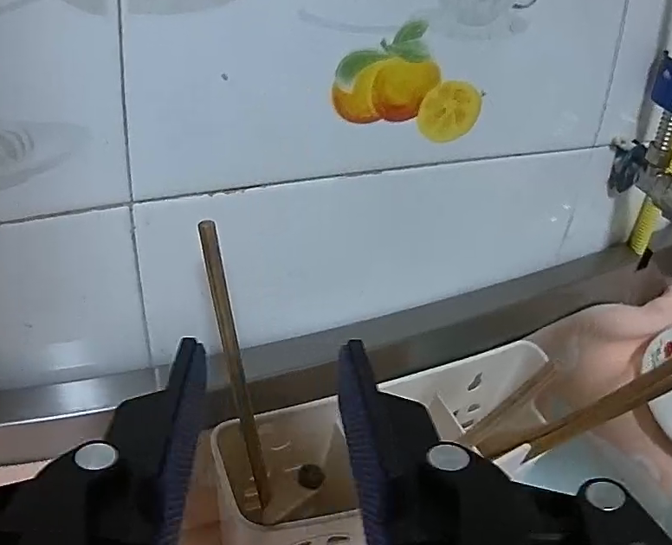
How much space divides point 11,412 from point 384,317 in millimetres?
243

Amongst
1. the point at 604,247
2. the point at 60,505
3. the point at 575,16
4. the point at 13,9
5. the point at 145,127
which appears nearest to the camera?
the point at 60,505

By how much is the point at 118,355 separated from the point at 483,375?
214 mm

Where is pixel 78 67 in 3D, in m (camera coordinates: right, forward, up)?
(-0.104, 0.187, 0.082)

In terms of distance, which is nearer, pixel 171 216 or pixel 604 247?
pixel 171 216

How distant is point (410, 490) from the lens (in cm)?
8.1

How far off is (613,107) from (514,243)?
0.132 m

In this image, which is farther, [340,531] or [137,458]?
[340,531]

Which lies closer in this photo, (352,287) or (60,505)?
(60,505)

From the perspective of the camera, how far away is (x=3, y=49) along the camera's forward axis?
0.167 meters

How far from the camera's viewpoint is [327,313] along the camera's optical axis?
33.8cm

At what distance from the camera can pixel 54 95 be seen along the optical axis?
0.188 metres

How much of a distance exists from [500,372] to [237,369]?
0.565 feet

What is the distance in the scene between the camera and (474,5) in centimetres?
25.3

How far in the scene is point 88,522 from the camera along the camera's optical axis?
6.6 cm

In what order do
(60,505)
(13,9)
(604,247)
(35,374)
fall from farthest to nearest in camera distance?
(604,247) → (35,374) → (13,9) → (60,505)

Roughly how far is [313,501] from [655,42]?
0.406m

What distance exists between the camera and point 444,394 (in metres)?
0.303

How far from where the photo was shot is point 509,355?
1.021ft

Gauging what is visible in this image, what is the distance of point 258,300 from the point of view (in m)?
0.306

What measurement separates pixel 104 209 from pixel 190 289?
6.9 centimetres

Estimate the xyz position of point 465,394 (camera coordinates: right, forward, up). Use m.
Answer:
(0.080, 0.314, -0.074)

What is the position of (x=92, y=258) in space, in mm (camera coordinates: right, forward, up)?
(-118, 241, 6)
